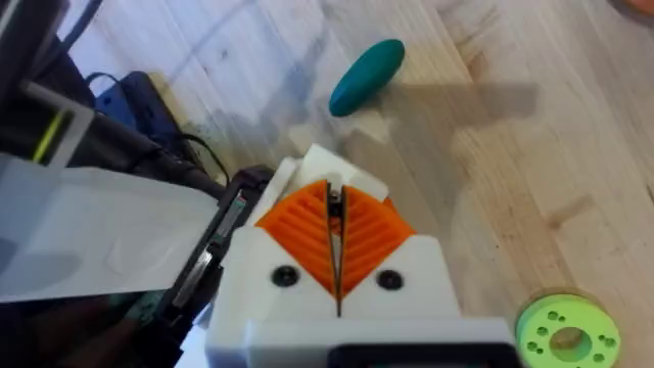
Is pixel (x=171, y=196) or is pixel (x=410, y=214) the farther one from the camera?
Pixel (x=410, y=214)
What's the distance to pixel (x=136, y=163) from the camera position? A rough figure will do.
~9 inches
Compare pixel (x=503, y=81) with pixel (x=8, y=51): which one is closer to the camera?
Pixel (x=8, y=51)
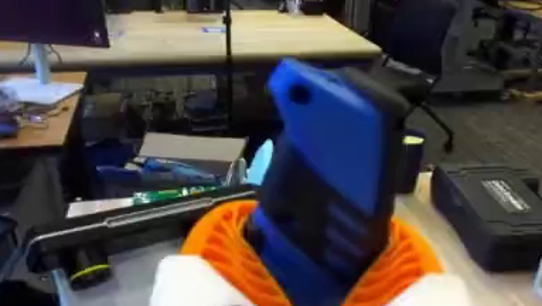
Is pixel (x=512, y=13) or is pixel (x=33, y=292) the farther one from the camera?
Pixel (x=512, y=13)
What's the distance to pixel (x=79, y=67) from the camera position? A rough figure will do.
~75 inches
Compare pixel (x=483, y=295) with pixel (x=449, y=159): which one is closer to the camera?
Pixel (x=483, y=295)
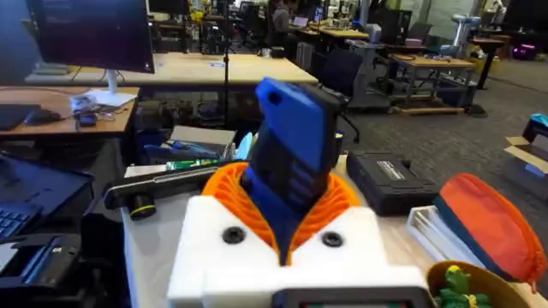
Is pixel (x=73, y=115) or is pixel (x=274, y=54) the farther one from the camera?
Pixel (x=274, y=54)
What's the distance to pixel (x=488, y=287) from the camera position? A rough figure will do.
~19 inches
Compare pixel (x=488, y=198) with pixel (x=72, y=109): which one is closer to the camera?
Pixel (x=488, y=198)
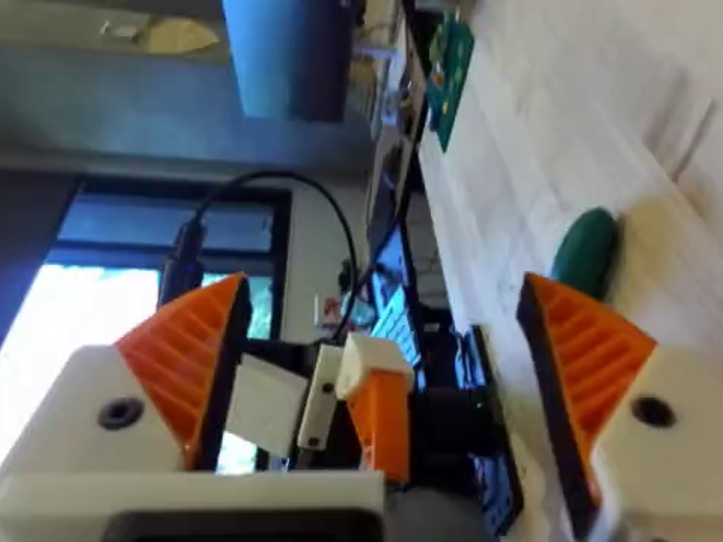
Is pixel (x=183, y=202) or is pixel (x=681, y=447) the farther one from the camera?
Pixel (x=183, y=202)
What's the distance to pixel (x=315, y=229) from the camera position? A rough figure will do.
~130 inches
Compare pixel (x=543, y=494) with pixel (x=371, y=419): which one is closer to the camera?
Pixel (x=371, y=419)
